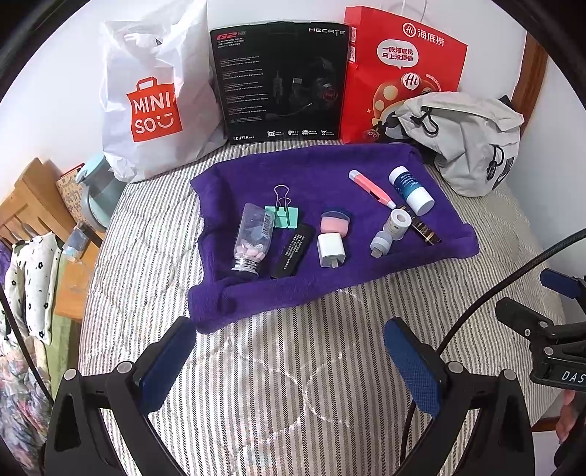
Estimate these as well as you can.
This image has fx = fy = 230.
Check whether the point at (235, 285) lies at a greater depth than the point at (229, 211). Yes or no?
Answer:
No
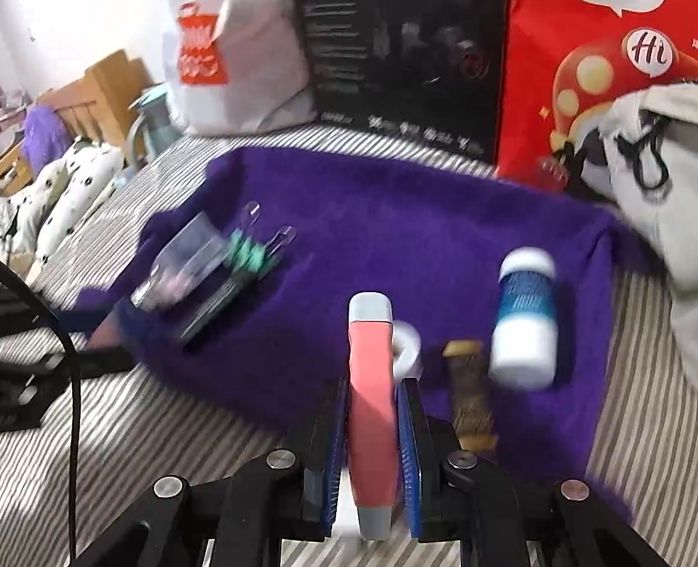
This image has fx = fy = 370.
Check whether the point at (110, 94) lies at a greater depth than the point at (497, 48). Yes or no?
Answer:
Yes
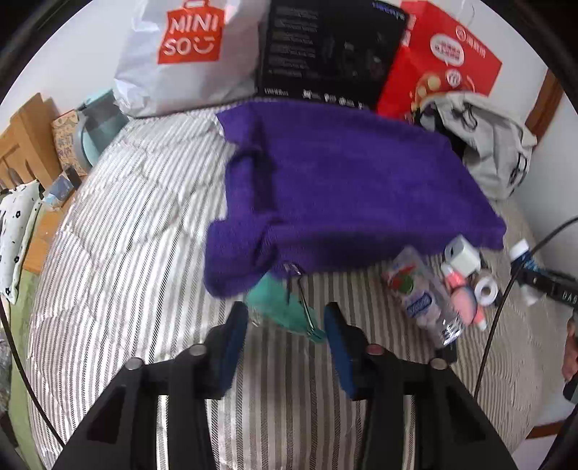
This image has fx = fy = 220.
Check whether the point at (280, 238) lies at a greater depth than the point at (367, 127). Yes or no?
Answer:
No
